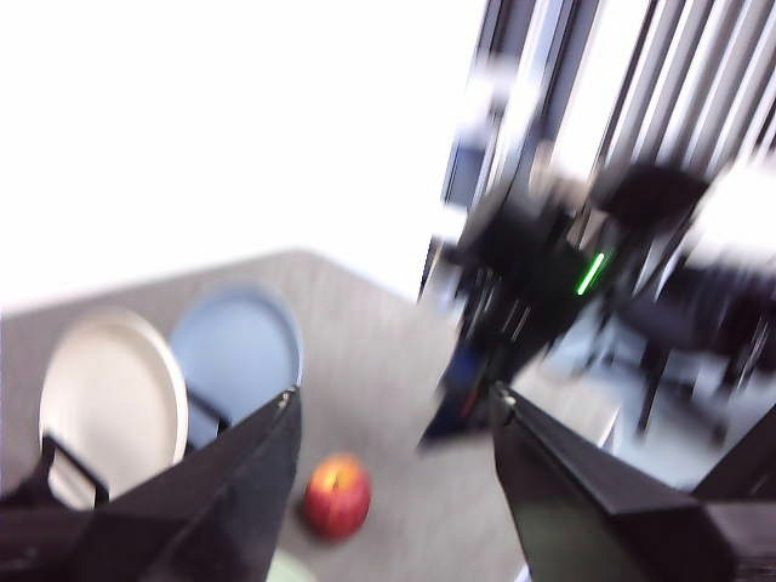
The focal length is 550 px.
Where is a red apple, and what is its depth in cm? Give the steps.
Position in the image: (336, 495)
Endpoints: (307, 484), (368, 511)
Apparent span = √((368 − 307)² + (511 − 484)²) = 67 px
Physical span ≈ 7.1 cm
Distance from the camera = focal length × physical span / apparent span = 550 × 7.1 / 67 = 58.3 cm
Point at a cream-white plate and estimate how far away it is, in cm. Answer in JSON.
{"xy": [110, 401], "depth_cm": 57.1}
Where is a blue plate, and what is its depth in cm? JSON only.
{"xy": [237, 352], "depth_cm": 68.2}
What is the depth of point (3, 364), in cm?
73.1
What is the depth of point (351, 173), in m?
1.34
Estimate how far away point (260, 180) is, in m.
1.12
